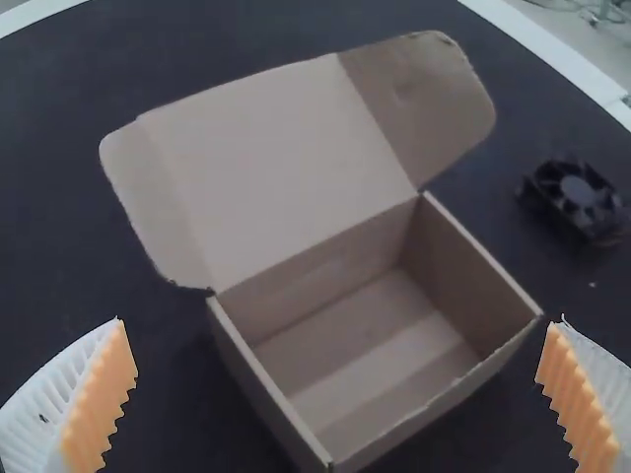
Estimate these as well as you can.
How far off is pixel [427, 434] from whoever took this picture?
~36.4 centimetres
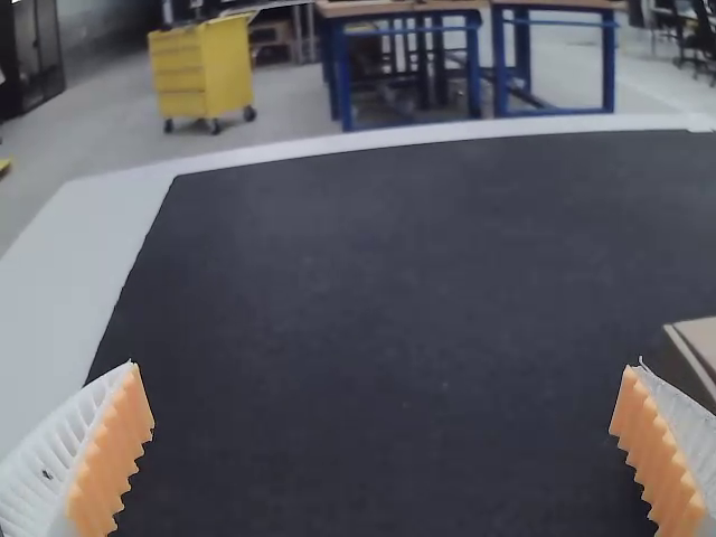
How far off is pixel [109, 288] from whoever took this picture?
~61.1 centimetres
